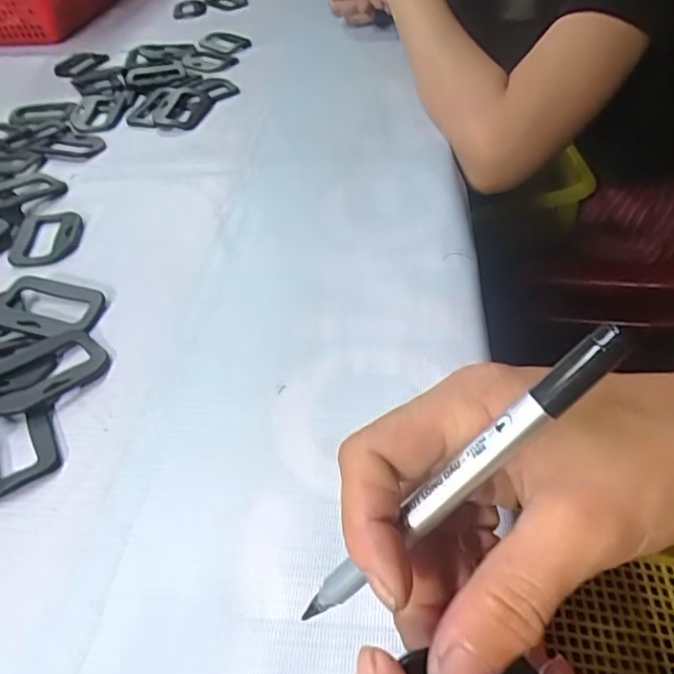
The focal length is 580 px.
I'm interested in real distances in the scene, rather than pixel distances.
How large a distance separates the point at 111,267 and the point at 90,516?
18.2 centimetres

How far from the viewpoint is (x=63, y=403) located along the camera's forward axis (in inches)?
11.98

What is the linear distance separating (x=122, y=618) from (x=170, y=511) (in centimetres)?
4.5

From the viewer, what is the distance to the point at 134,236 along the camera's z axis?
41.1 cm

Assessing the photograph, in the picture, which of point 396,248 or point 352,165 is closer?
point 396,248

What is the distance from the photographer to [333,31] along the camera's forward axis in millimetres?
655

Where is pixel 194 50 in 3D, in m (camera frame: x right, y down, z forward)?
(-0.158, -0.319, 0.655)

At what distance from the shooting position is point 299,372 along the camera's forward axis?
30.3 cm

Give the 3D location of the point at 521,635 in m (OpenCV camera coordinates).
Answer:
(0.045, 0.072, 0.140)

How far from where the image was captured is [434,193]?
1.365 feet

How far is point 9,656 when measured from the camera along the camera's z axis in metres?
0.22

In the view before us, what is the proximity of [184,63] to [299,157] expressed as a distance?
0.895ft

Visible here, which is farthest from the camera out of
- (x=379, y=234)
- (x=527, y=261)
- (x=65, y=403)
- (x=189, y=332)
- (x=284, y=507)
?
(x=527, y=261)

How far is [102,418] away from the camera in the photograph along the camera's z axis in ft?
0.97

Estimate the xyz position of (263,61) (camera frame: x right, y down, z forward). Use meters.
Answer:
(-0.076, -0.288, 0.613)

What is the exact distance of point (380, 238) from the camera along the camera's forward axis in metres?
0.38

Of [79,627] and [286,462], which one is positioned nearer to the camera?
[79,627]

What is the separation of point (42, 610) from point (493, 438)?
0.19m

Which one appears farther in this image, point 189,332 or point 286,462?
point 189,332

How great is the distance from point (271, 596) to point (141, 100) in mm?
502

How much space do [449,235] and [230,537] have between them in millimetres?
228

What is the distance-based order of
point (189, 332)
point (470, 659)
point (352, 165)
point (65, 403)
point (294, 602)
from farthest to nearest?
point (352, 165) → point (189, 332) → point (65, 403) → point (294, 602) → point (470, 659)

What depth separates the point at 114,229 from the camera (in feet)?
1.38
